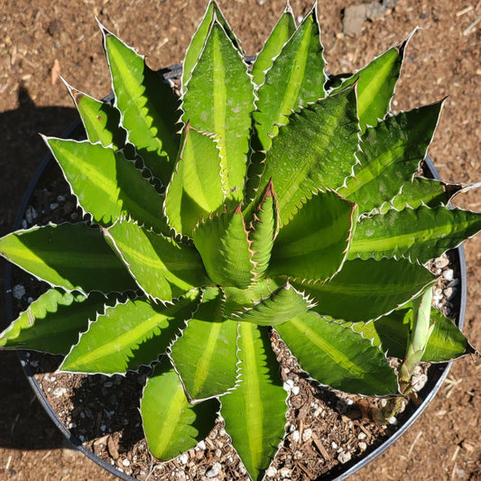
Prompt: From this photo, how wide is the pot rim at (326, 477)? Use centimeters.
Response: 24.2 centimeters

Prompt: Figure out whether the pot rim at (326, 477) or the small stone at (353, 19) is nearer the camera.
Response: the pot rim

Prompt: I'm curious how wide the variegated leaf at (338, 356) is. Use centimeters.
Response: 2.8 centimeters

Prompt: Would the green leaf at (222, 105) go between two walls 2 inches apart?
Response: yes

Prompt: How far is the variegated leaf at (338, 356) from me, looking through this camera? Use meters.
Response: 0.394 meters

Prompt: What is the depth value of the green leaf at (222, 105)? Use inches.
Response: 16.2 inches

